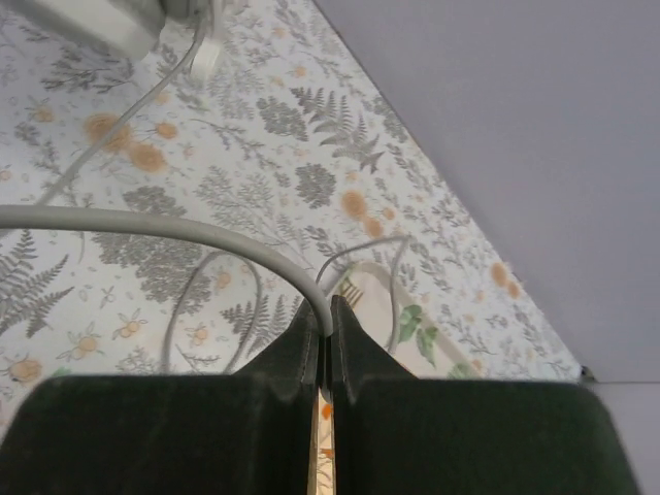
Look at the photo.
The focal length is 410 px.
Along the viewing direction, how far away is the spot at pixel (295, 159)?
The distance from the camera to the spot at pixel (295, 159) is 49.8 cm.
Farther one, the spot at pixel (25, 87) or the spot at pixel (508, 47)?
As for the spot at pixel (25, 87) and the spot at pixel (508, 47), the farther away is the spot at pixel (508, 47).
Given the spot at pixel (112, 84) and the spot at pixel (307, 332), return the one closer to the camera.
From the camera's viewpoint, the closer of the spot at pixel (112, 84) and the spot at pixel (307, 332) is the spot at pixel (307, 332).
In the actual world, the spot at pixel (508, 47) is how far from the spot at pixel (307, 332)?
From the spot at pixel (508, 47) to the spot at pixel (307, 332) it is 53.4 cm.
How far from the camera would you say the spot at pixel (520, 133) is?
The distance from the camera to the spot at pixel (520, 133) comes out to 55.4 cm.
Need depth of the spot at pixel (632, 307) from the camera.
In camera coordinates, the spot at pixel (632, 307) has a depth of 61.3 cm.
What is the true 3D distance from the spot at pixel (295, 159) to the spot at pixel (632, 307)?
A string stretched from the spot at pixel (295, 159) to the spot at pixel (632, 307) would measure 55.5 cm.
